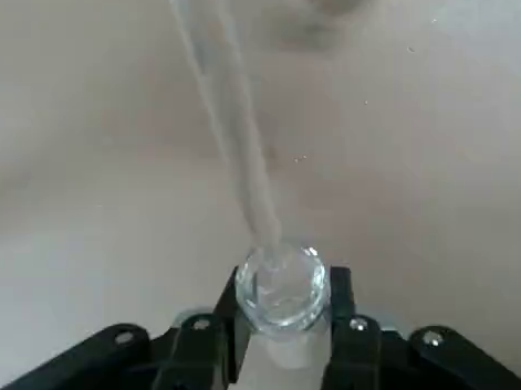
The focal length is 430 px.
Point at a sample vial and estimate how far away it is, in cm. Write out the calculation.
Location: (282, 294)
Opposite edges: (283, 243), (283, 339)
Size in the image = 339 - 243 = 96 px
Physical size ≈ 2.7 cm
Distance from the camera = focal length × physical size / size in the image = 430 × 2.7 / 96 = 12.1 cm
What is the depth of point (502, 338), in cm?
27.9
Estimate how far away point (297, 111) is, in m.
0.333
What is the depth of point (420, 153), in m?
0.315
